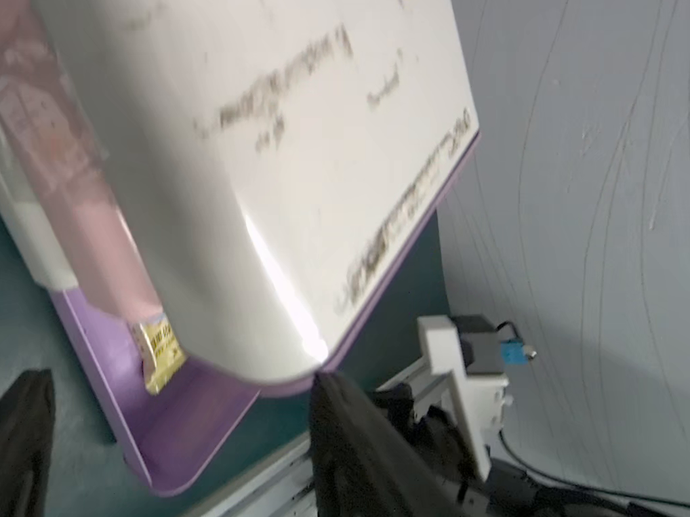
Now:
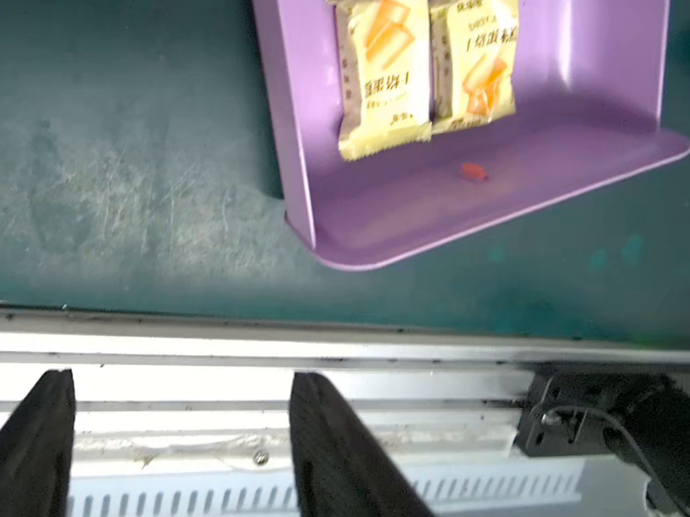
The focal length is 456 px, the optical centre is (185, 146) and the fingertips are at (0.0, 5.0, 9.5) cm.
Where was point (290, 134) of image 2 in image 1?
[108, 400]
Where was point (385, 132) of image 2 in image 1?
[171, 362]
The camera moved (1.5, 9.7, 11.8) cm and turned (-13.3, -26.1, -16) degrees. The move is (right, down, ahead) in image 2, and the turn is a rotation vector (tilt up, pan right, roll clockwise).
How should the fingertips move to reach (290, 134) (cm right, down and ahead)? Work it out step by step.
Same point in image 1: (108, 400)
Lens distortion: small, but non-square pixels can throw off triangulation
Depth by eye ≈ 21.6 cm
Right of the camera = (x − centre x) × depth / focal length = (290 − 185) × 21.6 / 456 = 5.0 cm
Down from the camera = (y − centre y) × depth / focal length = (134 − 146) × 21.6 / 456 = -0.6 cm
From the fingertips = (right, down, depth) − fingertips = (5.0, -0.6, 21.6) − (0.0, 5.0, 9.5) = (5.0, -5.6, 12.1) cm
If I closed now, would that point be between the fingertips? no
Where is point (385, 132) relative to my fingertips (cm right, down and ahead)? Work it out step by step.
Same point in image 1: (171, 362)
Lens distortion: small, but non-square pixels can throw off triangulation
Depth by eye ≈ 24.8 cm
Right of the camera = (x − centre x) × depth / focal length = (385 − 185) × 24.8 / 456 = 10.9 cm
Down from the camera = (y − centre y) × depth / focal length = (132 − 146) × 24.8 / 456 = -0.8 cm
From the fingertips = (right, down, depth) − fingertips = (10.9, -0.8, 24.8) − (0.0, 5.0, 9.5) = (10.9, -5.8, 15.3) cm
If I closed now, would that point be between the fingertips? no
